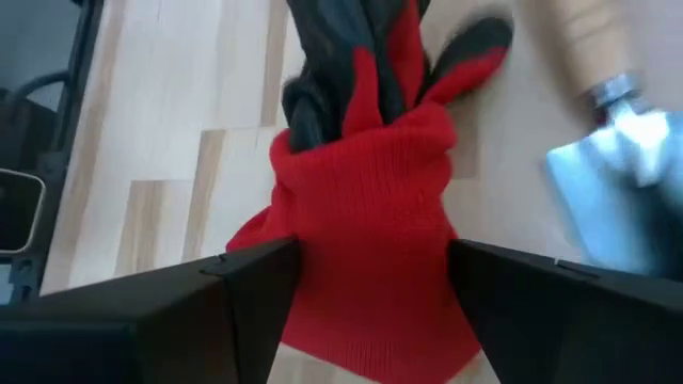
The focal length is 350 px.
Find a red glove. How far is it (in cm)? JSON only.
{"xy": [378, 321], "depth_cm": 10.1}
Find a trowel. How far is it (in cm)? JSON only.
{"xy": [615, 170], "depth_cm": 10.8}
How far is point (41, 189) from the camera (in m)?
0.195
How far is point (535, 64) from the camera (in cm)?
12.7
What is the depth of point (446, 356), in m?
0.102
